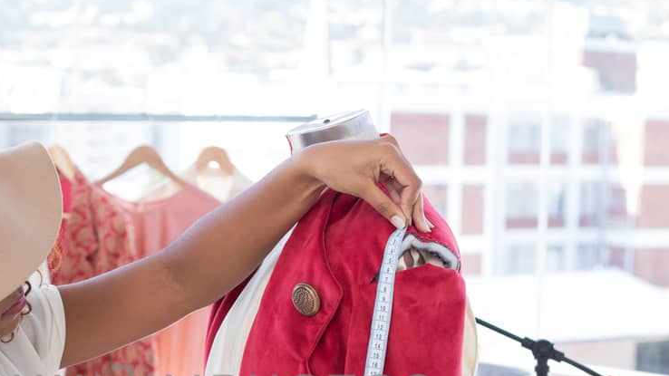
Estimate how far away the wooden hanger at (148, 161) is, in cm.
334.0
